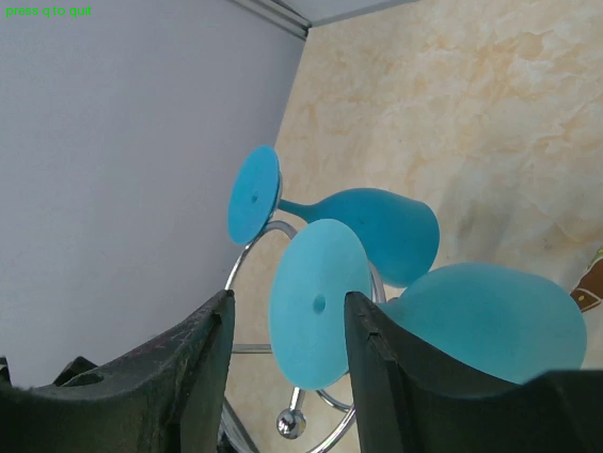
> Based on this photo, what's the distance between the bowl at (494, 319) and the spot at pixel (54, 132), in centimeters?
71.0
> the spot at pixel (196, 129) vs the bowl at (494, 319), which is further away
spot at pixel (196, 129)
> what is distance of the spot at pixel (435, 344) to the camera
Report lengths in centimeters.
20.6
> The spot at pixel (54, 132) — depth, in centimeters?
67.5
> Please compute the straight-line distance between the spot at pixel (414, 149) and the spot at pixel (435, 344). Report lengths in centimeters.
34.6
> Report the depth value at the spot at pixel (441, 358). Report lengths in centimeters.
8.3
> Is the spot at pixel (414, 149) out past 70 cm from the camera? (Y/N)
N.
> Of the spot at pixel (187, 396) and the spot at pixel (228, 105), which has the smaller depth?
spot at pixel (187, 396)
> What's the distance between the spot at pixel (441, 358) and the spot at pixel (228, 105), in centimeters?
78.3
